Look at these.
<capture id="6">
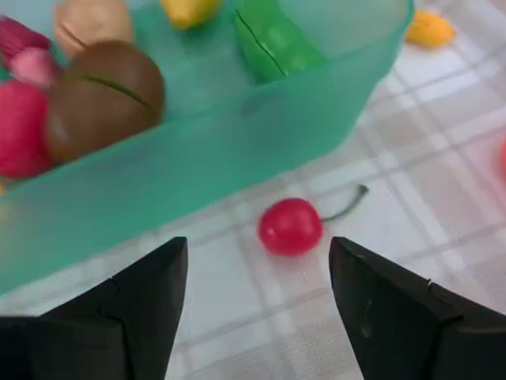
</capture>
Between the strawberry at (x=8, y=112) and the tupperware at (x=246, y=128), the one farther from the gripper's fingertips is the strawberry.
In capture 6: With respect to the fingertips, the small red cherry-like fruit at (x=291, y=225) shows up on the right side of the frame.
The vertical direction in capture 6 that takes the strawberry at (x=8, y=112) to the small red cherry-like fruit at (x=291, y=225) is down.
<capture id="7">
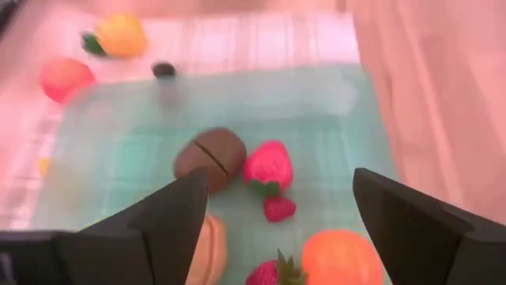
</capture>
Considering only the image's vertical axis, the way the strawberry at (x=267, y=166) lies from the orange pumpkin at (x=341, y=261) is up.
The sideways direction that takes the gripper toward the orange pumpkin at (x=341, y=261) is right.
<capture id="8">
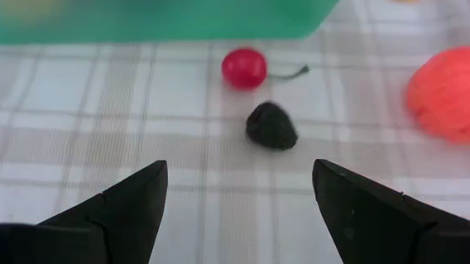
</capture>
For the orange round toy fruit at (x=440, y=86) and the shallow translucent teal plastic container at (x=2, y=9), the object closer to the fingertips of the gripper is the orange round toy fruit.
